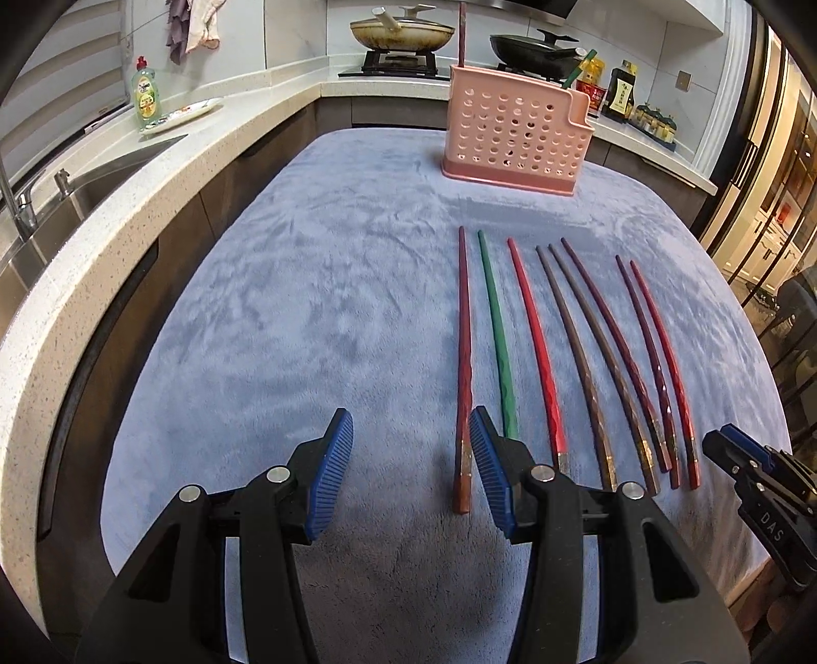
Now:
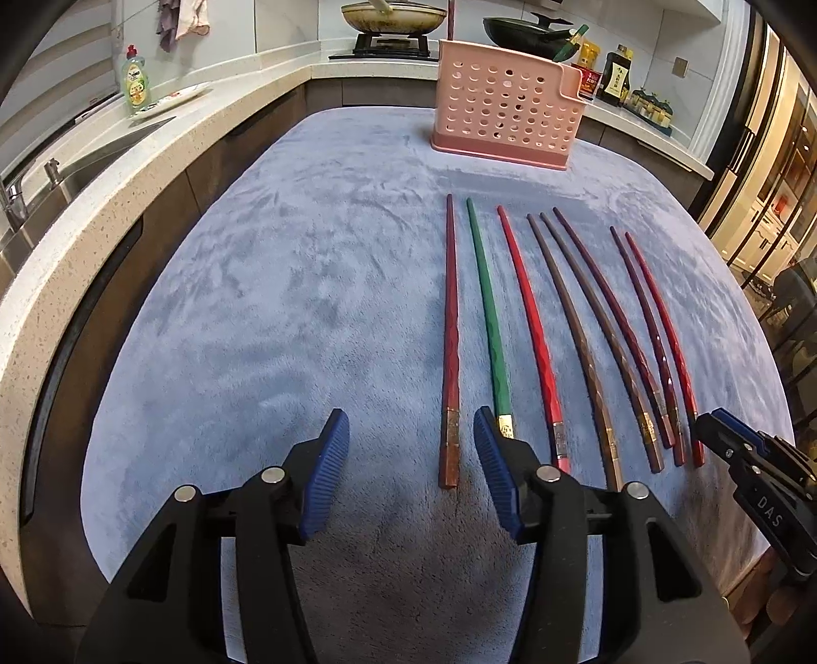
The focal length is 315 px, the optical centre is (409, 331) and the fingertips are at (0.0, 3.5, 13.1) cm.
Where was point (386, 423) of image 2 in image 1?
[405, 455]
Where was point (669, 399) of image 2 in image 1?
[667, 427]
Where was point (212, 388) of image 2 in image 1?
[236, 419]
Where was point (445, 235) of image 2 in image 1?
[457, 269]
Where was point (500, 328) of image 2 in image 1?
[510, 363]
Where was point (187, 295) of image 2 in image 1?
[207, 324]
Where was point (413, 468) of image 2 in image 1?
[429, 495]
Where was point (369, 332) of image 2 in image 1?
[388, 368]
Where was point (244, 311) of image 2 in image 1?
[266, 344]
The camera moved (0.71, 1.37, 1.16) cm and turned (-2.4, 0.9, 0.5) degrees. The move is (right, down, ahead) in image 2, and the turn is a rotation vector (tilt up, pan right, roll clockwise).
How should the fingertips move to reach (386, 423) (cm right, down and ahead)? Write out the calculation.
Match in image 1: (405, 455)
Lens distortion: too large to triangulate
Depth ~ 14.9 cm
Right of the camera = (x - centre x) * depth / focal length = (386 - 409) * 14.9 / 315 = -1.1 cm
Down from the camera = (y - centre y) * depth / focal length = (423 - 331) * 14.9 / 315 = 4.4 cm
Offset = (right, down, depth) - fingertips = (-1.1, 4.4, 14.9) - (0.0, 3.5, 13.1) = (-1.1, 0.9, 1.8) cm
Between the fingers? no
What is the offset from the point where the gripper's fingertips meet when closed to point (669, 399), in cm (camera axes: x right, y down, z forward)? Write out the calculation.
Match in image 1: (667, 427)
Lens distortion: too large to triangulate
Depth ~ 15.7 cm
Right of the camera ~ 17.8 cm
Down from the camera ~ 4.6 cm
Offset = (right, down, depth) - fingertips = (17.8, 4.6, 15.7) - (0.0, 3.5, 13.1) = (17.8, 1.1, 2.6) cm
Between the fingers? no
